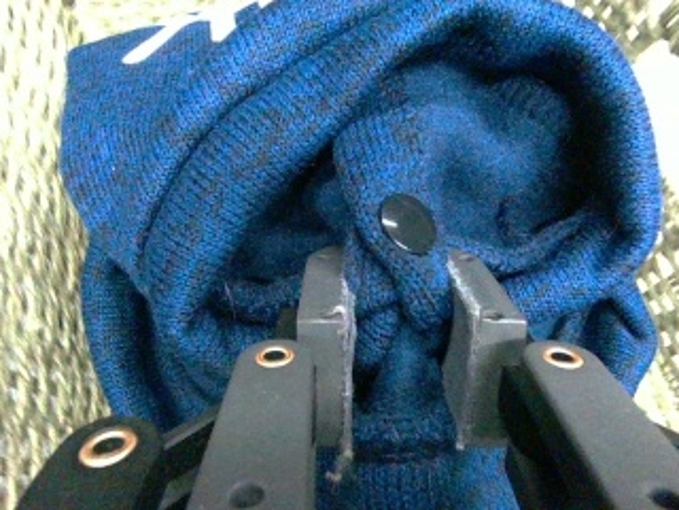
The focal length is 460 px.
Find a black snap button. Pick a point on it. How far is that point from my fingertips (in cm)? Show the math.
Where the fingertips would meet: at (389, 285), depth: about 11.4 cm
Black snap button: at (408, 224), depth: about 8.6 cm
Ahead = object depth - fingertip depth = 8.6 - 11.4 = -2.8 cm
Right of the fingertips: about 0.1 cm
Down from the fingertips: about -1.3 cm
Total distance = sqrt(ahead^2 + right^2 + down^2) = sqrt((-2.8)^2 + 0.1^2 + (-1.3)^2) = 3.1 cm
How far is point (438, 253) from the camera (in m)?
0.09
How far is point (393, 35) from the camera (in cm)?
8.2
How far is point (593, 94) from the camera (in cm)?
9.3
